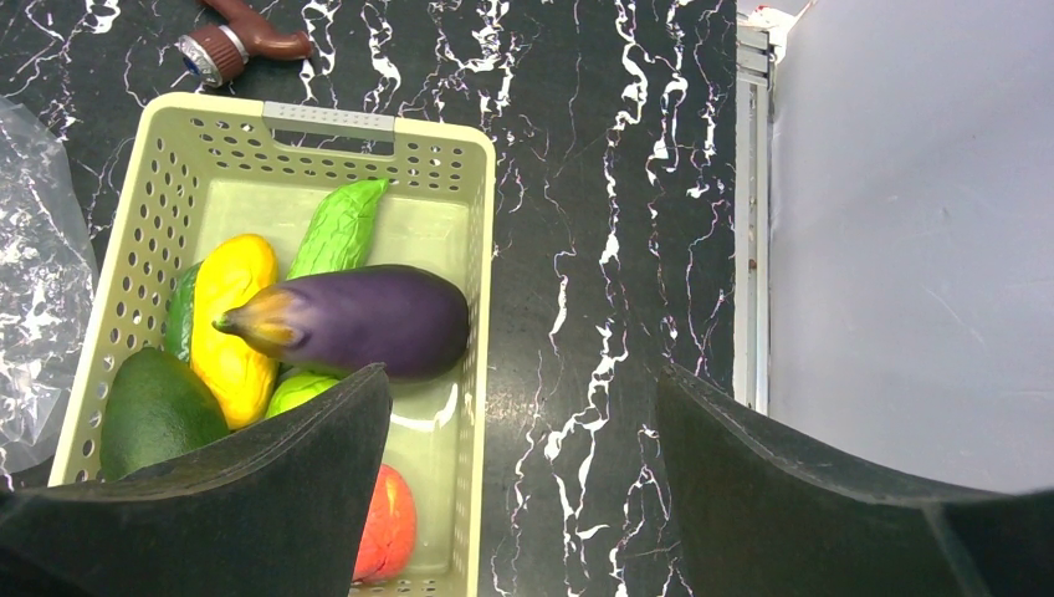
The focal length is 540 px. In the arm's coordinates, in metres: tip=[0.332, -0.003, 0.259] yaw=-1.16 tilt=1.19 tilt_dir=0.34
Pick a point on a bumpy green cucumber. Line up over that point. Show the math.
Bumpy green cucumber: pixel (334, 245)
Where the gripper would land: (472, 425)
Gap right in the image ≈ -0.089 m
Gap up in the image ≈ 0.117 m
Image right, in the arm's axes = (cos(yaw), sin(yaw)) = (cos(-1.16), sin(-1.16)) = (0.399, -0.917)
Image up, in the arm's axes = (-sin(yaw), cos(yaw)) = (0.917, 0.399)
Move = gap right · image right + gap up · image up = -0.089 · (0.399, -0.917) + 0.117 · (0.917, 0.399) = (0.072, 0.128) m
Goal = tip + move = (0.332, -0.003) + (0.072, 0.128) = (0.404, 0.125) m
Length of the move = √(0.072² + 0.128²) = 0.147 m
Lined up before the move (within 0.02 m)? 0.147 ≥ 0.02, so no
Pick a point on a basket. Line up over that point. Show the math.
Basket: pixel (221, 183)
Where the gripper would land: (472, 425)
Gap right in the image ≈ -0.180 m
Gap up in the image ≈ 0.179 m
Image right, in the arm's axes = (cos(yaw), sin(yaw)) = (cos(-1.16), sin(-1.16)) = (0.399, -0.917)
Image up, in the arm's axes = (-sin(yaw), cos(yaw)) = (0.917, 0.399)
Move = gap right · image right + gap up · image up = -0.180 · (0.399, -0.917) + 0.179 · (0.917, 0.399) = (0.092, 0.236) m
Goal = tip + move = (0.332, -0.003) + (0.092, 0.236) = (0.424, 0.233) m
Length of the move = √(0.092² + 0.236²) = 0.253 m
Lined up before the move (within 0.02 m)? 0.253 ≥ 0.02, so no
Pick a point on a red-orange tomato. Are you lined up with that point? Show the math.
Red-orange tomato: pixel (389, 535)
Where the gripper would land: (472, 425)
Gap right in the image ≈ -0.043 m
Gap up in the image ≈ -0.059 m
Image right, in the arm's axes = (cos(yaw), sin(yaw)) = (cos(-1.16), sin(-1.16)) = (0.399, -0.917)
Image up, in the arm's axes = (-sin(yaw), cos(yaw)) = (0.917, 0.399)
Move = gap right · image right + gap up · image up = -0.043 · (0.399, -0.917) + (-0.059) · (0.917, 0.399) = (-0.071, 0.016) m
Goal = tip + move = (0.332, -0.003) + (-0.071, 0.016) = (0.261, 0.013) m
Length of the move = √((-0.071)² + 0.016²) = 0.073 m
Lined up (within 0.02 m)? 0.073 ≥ 0.02, so no
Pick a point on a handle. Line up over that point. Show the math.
Handle: pixel (287, 117)
Where the gripper would land: (472, 425)
Gap right in the image ≈ -0.117 m
Gap up in the image ≈ 0.183 m
Image right, in the arm's axes = (cos(yaw), sin(yaw)) = (cos(-1.16), sin(-1.16)) = (0.399, -0.917)
Image up, in the arm's axes = (-sin(yaw), cos(yaw)) = (0.917, 0.399)
Move = gap right · image right + gap up · image up = -0.117 · (0.399, -0.917) + 0.183 · (0.917, 0.399) = (0.121, 0.180) m
Goal = tip + move = (0.332, -0.003) + (0.121, 0.180) = (0.453, 0.177) m
Length of the move = √(0.121² + 0.180²) = 0.217 m
Lined up before the move (within 0.02 m)? 0.217 ≥ 0.02, so no
